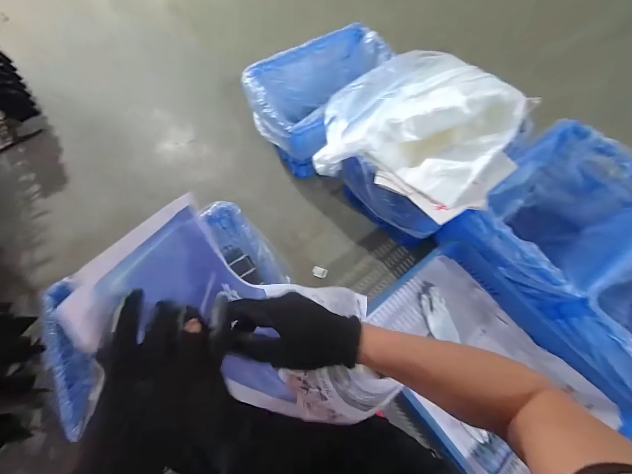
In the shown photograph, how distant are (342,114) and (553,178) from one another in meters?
0.774

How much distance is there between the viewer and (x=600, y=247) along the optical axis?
856 mm

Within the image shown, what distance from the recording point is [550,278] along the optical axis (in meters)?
0.629

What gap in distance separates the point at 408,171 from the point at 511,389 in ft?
1.937

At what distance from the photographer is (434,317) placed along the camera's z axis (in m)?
0.820

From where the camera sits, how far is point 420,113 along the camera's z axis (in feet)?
2.226

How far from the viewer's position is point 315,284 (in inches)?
36.91

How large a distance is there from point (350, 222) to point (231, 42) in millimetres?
1362

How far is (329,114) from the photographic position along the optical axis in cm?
81.0

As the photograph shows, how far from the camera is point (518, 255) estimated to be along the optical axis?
65.8cm

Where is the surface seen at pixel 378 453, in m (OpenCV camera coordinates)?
(0.079, 0.275, 0.341)

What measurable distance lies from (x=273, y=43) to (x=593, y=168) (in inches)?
66.34

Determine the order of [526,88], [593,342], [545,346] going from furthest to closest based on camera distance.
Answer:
1. [526,88]
2. [545,346]
3. [593,342]

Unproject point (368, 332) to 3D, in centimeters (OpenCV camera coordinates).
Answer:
(5.8, 10.5, 29.4)

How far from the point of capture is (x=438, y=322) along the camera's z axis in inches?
32.06

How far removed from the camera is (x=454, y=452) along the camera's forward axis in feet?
1.852

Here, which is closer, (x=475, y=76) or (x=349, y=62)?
(x=475, y=76)

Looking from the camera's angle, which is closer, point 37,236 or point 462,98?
point 462,98

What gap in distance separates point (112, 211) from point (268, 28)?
136.7 cm

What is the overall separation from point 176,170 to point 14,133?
0.781m

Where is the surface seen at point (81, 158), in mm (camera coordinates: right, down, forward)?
(-951, -317, 1087)

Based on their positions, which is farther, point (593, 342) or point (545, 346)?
point (545, 346)

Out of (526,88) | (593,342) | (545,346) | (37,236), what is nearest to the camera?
(593,342)
